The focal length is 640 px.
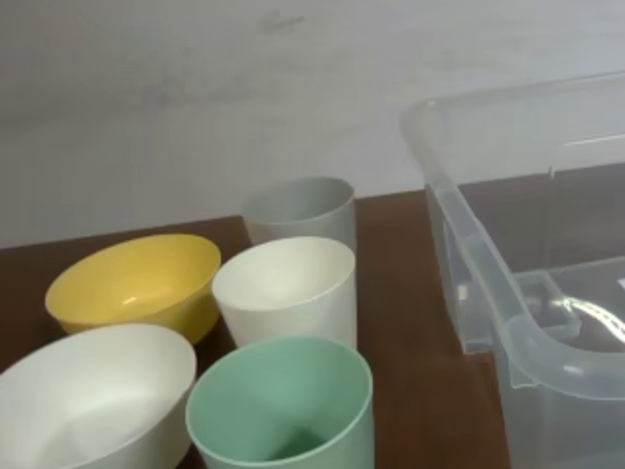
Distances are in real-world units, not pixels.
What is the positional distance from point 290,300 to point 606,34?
38.5 cm

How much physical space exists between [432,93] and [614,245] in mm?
221

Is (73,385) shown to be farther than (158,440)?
Yes

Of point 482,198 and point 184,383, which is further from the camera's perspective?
point 482,198

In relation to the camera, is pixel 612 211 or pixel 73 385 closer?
pixel 73 385

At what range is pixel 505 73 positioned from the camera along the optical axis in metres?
0.565

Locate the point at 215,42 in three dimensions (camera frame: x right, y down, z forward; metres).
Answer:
(-0.080, -0.162, 0.565)

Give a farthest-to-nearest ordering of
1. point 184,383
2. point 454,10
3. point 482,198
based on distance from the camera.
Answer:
point 454,10 → point 482,198 → point 184,383

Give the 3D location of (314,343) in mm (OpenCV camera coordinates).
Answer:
(2, 48, 279)

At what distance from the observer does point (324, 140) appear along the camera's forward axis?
0.598 metres

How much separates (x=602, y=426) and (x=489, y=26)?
44.8 centimetres

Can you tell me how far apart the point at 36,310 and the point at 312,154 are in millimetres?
268

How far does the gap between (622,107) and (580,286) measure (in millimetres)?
119

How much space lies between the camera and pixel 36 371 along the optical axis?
14.70 inches

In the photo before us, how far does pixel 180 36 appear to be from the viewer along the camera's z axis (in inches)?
22.20

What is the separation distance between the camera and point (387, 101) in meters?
0.580

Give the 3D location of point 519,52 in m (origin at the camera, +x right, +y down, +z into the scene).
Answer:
(0.183, -0.160, 0.557)

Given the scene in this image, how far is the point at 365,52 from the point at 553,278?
0.851 feet

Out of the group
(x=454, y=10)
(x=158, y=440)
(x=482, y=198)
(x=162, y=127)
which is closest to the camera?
(x=158, y=440)

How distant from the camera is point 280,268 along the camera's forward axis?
37.3 centimetres

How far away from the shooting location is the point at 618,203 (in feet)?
1.376

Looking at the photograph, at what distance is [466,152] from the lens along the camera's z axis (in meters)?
0.401

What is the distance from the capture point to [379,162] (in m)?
0.605
